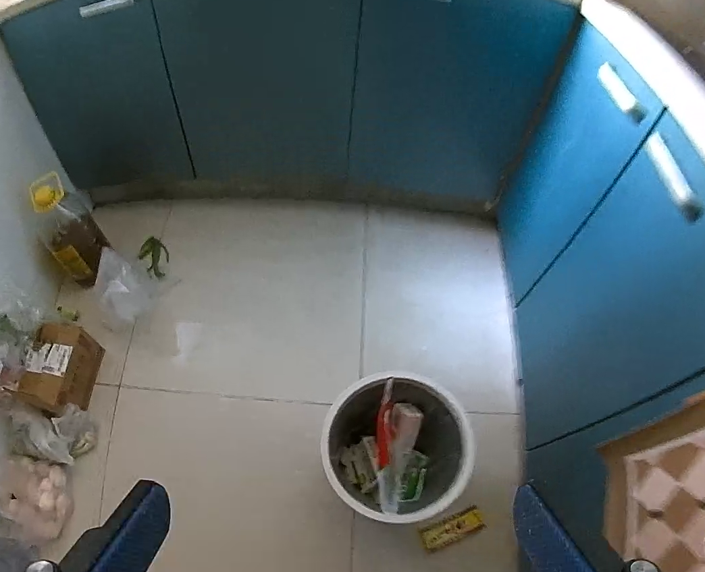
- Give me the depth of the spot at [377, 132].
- Looks like 0.910 metres.
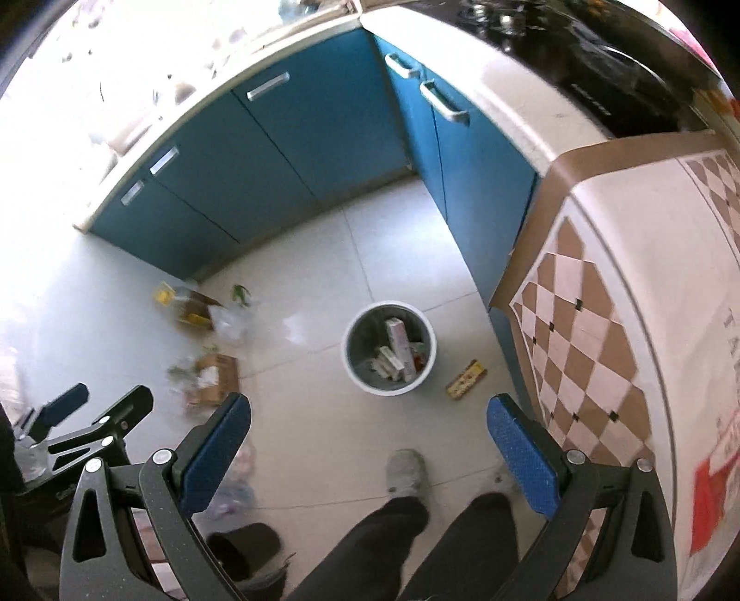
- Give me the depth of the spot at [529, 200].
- Looks like 0.280 metres.
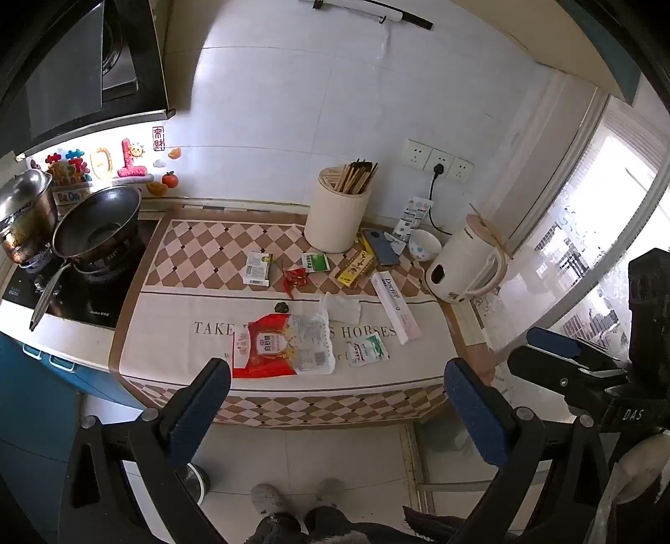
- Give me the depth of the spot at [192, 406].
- Looks like 0.069 metres.
